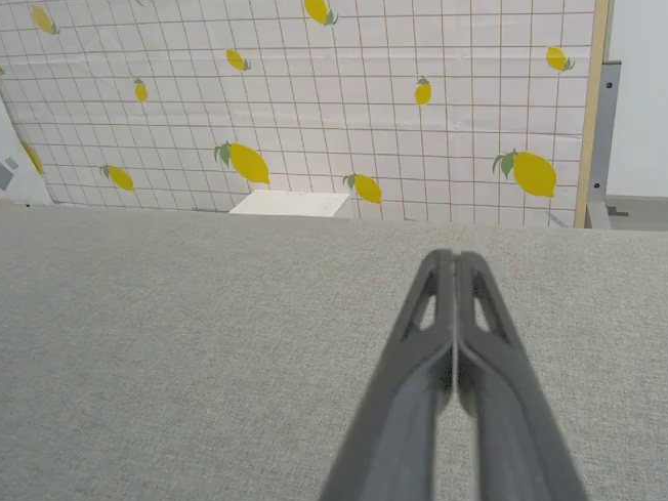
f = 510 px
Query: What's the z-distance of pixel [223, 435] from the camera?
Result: 295 mm
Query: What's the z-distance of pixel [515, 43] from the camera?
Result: 781 mm
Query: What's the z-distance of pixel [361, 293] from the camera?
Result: 384 mm
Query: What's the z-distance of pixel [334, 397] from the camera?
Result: 303 mm
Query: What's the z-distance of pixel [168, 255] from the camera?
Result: 481 mm
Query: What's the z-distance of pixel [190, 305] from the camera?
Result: 405 mm
